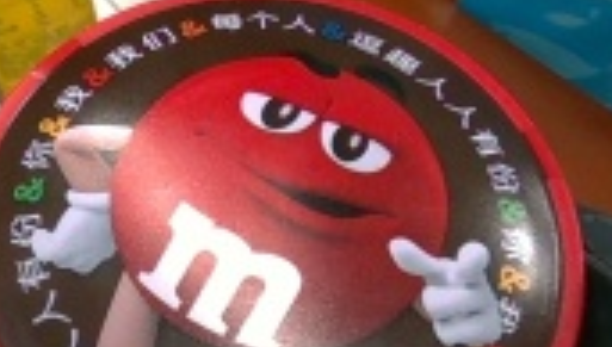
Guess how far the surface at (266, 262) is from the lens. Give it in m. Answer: I'd estimate 0.078 m.
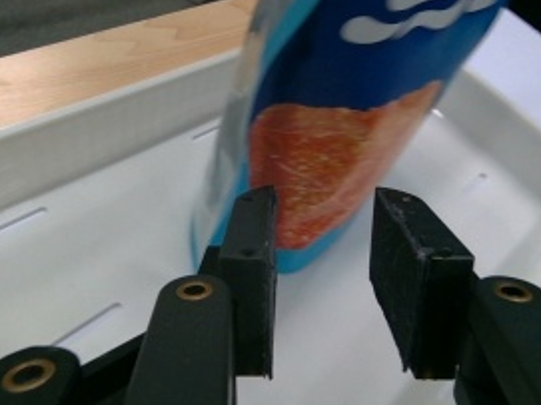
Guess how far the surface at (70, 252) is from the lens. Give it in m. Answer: I'd estimate 0.181 m.
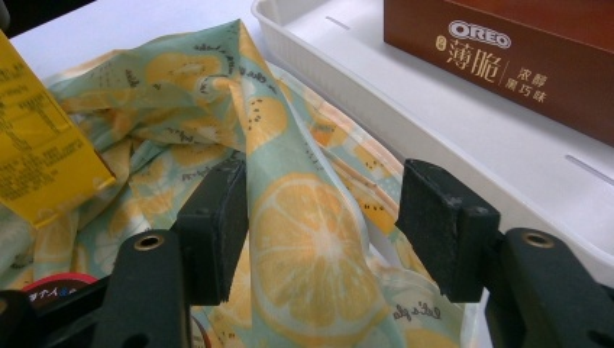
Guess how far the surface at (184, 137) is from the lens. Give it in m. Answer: I'd estimate 0.229 m.
